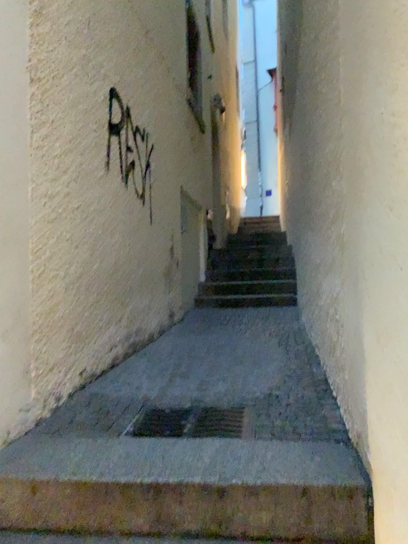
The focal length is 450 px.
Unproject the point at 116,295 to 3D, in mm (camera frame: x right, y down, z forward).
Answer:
(-585, 199, 3062)

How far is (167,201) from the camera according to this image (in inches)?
182

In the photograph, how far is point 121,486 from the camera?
1.41 meters

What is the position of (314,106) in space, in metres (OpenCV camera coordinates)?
(0.65, -0.94, 2.64)

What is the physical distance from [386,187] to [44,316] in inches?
62.8

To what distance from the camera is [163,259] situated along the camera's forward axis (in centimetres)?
441

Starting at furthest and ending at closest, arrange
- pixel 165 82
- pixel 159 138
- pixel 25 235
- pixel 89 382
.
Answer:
pixel 165 82 → pixel 159 138 → pixel 89 382 → pixel 25 235

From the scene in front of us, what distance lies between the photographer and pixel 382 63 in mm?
1005

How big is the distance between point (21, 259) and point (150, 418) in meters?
0.90

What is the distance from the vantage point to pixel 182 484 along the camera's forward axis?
55.4 inches

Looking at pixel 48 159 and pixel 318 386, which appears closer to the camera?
pixel 48 159

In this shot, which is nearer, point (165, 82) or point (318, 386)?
point (318, 386)

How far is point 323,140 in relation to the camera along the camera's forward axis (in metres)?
2.26

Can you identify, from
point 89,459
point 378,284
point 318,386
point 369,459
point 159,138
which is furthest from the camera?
point 159,138

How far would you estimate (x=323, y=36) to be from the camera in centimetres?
217

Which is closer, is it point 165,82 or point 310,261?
point 310,261

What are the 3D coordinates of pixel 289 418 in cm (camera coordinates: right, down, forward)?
(37, 66, 196)

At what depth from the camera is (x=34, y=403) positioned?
192 cm

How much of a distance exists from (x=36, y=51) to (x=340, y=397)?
6.61 ft

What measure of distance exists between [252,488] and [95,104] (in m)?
2.26

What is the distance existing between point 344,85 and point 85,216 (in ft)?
5.16

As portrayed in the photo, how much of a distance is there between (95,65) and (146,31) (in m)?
1.60

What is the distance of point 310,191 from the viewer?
3.35 m
